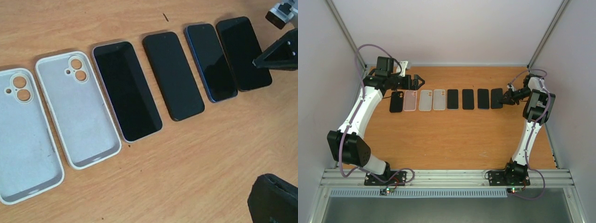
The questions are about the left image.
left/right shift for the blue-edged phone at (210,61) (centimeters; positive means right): 16.1
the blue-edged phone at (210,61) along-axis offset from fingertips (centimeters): 40.5
